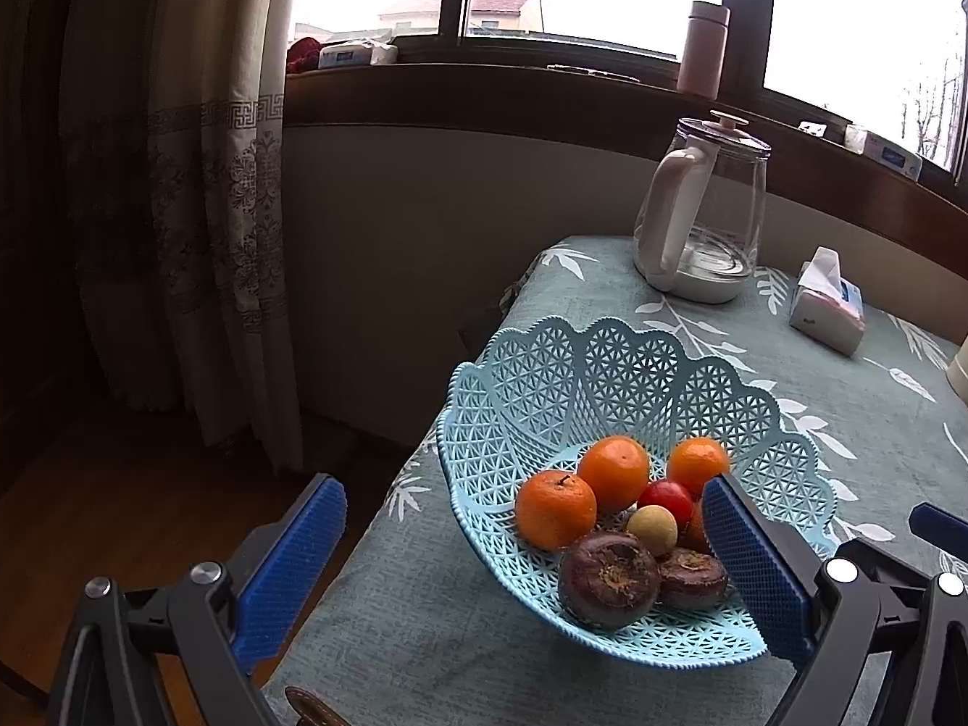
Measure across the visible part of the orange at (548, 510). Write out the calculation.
Physical size ≈ 3.7 cm
Edges: (515, 516), (595, 502)
Size in the image = √((595 − 515)² + (516 − 502)²) = 81 px
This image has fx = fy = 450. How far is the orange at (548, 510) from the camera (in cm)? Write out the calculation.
Depth = focal length × physical size ÷ size in the image = 450 × 3.7 ÷ 81 = 20.6 cm
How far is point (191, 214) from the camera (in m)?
0.703
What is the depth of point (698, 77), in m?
0.540
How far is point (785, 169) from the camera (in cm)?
55.5
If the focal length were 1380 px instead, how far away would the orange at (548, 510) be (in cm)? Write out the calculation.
Depth = focal length × physical size ÷ size in the image = 1380 × 3.7 ÷ 81 = 63.0 cm
